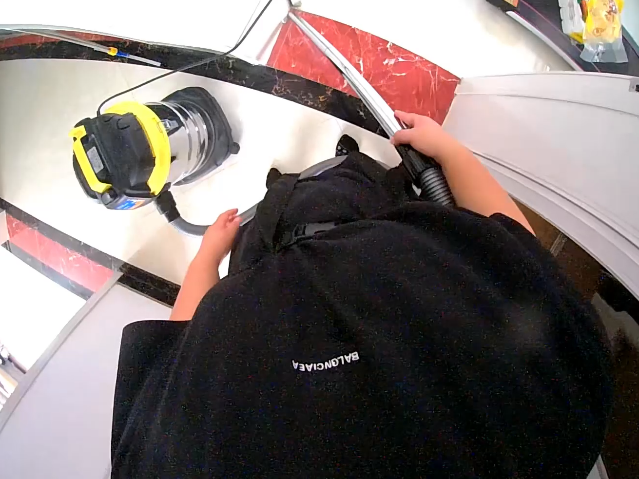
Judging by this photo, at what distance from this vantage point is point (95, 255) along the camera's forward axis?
4.929 ft

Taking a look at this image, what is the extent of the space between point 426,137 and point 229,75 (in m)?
1.007

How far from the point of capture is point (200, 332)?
35.9 cm

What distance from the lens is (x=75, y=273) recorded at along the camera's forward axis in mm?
1561

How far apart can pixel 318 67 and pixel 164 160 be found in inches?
28.36

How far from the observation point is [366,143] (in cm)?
122.0

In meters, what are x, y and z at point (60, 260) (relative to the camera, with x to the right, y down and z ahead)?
(-1.924, 0.126, 1.598)

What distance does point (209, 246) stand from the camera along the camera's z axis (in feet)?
1.744

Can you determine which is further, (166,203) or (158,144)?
(166,203)

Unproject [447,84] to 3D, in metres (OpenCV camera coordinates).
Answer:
(0.558, -0.679, 1.088)

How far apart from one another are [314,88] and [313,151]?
0.275 meters

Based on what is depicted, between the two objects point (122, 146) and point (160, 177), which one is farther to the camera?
point (160, 177)

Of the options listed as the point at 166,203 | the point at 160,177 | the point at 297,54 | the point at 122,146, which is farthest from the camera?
the point at 297,54

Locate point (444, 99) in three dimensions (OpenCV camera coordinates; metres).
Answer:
(0.545, -0.611, 1.119)

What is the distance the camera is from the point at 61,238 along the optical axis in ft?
4.938

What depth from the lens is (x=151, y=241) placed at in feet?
5.061

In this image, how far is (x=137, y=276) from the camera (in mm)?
1567

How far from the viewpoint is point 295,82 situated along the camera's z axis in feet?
3.632

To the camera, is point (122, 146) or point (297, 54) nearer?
point (122, 146)

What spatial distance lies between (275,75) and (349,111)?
0.344 m

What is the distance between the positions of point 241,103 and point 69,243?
150.9cm

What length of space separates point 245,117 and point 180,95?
316mm

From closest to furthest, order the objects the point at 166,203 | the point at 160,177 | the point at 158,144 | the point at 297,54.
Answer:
the point at 158,144, the point at 160,177, the point at 166,203, the point at 297,54
